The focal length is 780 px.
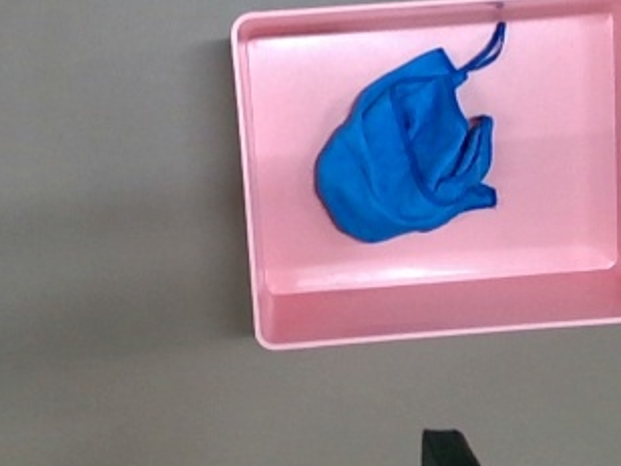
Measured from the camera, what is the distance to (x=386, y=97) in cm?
61.3

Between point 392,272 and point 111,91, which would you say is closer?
point 111,91

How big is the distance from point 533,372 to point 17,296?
44.6cm

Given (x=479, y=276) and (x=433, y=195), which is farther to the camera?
(x=479, y=276)

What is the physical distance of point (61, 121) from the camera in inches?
24.30

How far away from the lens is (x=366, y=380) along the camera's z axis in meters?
0.687

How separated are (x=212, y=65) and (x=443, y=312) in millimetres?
267

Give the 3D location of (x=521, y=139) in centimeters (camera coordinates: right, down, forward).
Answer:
(17.2, -7.8, 64.9)

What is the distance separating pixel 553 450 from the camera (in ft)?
2.344

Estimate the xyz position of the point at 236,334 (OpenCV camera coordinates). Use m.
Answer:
(-0.064, 0.085, 0.669)

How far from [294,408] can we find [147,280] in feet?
0.555

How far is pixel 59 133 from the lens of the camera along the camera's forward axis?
2.032ft

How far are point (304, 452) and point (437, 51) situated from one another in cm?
36.1

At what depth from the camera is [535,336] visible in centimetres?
69.0

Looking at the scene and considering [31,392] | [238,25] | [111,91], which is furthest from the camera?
[31,392]

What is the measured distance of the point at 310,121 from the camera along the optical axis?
0.633 m

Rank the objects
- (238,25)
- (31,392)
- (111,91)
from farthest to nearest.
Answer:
(31,392) → (111,91) → (238,25)

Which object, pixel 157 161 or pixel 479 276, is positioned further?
pixel 479 276

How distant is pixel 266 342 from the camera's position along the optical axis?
1.873 feet

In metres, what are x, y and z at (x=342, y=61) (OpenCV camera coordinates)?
(0.025, -0.140, 0.625)

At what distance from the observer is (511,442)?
2.329 feet

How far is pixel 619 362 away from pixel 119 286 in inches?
17.04

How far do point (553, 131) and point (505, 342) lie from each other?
183 mm
